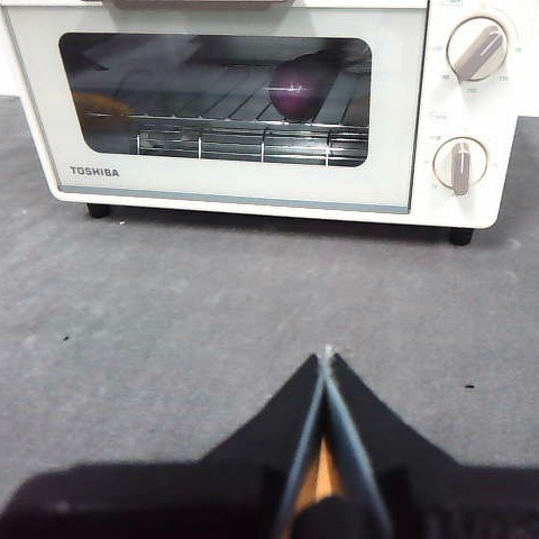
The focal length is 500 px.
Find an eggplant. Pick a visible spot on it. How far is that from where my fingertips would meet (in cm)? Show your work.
Where the fingertips would meet: at (326, 365), depth ≈ 13.4 cm
Eggplant: at (301, 83), depth ≈ 34.9 cm
Ahead = object depth - fingertip depth = 34.9 - 13.4 = 21.5 cm
Right of the fingertips ≈ -1.7 cm
Down from the fingertips ≈ -15.3 cm
Straight-line distance = √(ahead² + right² + down²) = √(21.5² + (-1.7)² + (-15.3)²) = 26.4 cm
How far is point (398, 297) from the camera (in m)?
0.354
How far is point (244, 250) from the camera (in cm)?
40.5
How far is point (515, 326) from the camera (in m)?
0.328
